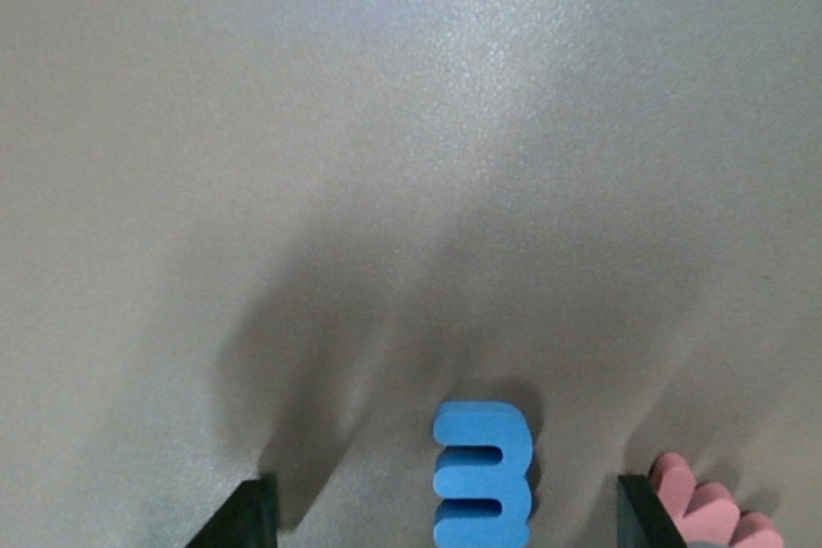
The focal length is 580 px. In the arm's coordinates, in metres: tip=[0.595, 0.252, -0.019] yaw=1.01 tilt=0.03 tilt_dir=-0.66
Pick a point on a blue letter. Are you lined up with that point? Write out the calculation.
Blue letter: at (485, 477)
Spot straight below the gripper: (446, 485)
Error right in the image ≈ 0.011 m
Error up in the image ≈ 0.013 m
Image right, in the arm's axes = (cos(yaw), sin(yaw)) = (cos(1.01), sin(1.01)) = (0.532, 0.847)
Image up, in the arm's axes = (-sin(yaw), cos(yaw)) = (-0.847, 0.532)
Move = error right × image right + error up × image up = 0.011 × (0.532, 0.847) + 0.013 × (-0.847, 0.532) = (-0.005, 0.016) m
Target = tip + move = (0.595, 0.252) + (-0.005, 0.016) = (0.590, 0.268) m
Length of the move = √((-0.005)² + 0.016²) = 0.017 m
Lined up (within 0.02 m)? 0.017 < 0.02, so yes
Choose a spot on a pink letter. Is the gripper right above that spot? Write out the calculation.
Pink letter: at (708, 511)
Spot straight below the gripper: (446, 485)
Error right in the image ≈ 0.065 m
Error up in the image ≈ 0.003 m
Image right, in the arm's axes = (cos(yaw), sin(yaw)) = (cos(1.01), sin(1.01)) = (0.532, 0.847)
Image up, in the arm's axes = (-sin(yaw), cos(yaw)) = (-0.847, 0.532)
Move = error right × image right + error up × image up = 0.065 × (0.532, 0.847) + 0.003 × (-0.847, 0.532) = (0.032, 0.057) m
Target = tip + move = (0.595, 0.252) + (0.032, 0.057) = (0.627, 0.309) m
Length of the move = √(0.032² + 0.057²) = 0.065 m
Lined up (within 0.02 m)? 0.065 ≥ 0.02, so no
